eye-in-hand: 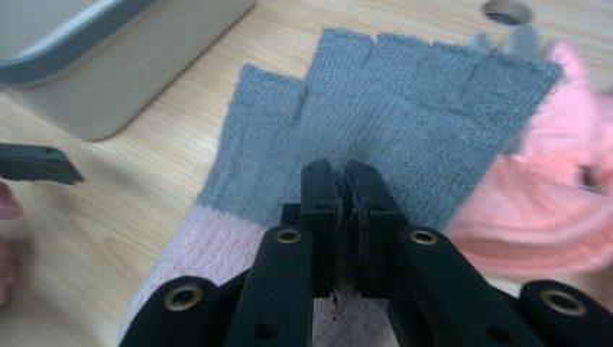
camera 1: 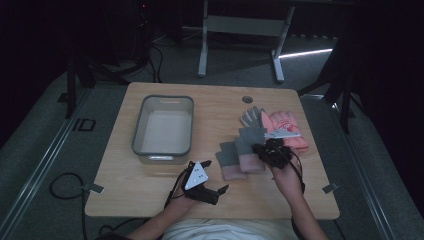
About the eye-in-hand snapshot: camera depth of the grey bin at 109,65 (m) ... 0.230
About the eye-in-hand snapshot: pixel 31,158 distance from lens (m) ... 0.157
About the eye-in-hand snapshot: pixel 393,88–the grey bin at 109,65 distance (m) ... 0.217
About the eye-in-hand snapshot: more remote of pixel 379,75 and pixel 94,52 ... pixel 94,52
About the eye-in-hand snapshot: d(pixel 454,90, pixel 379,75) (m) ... 0.027
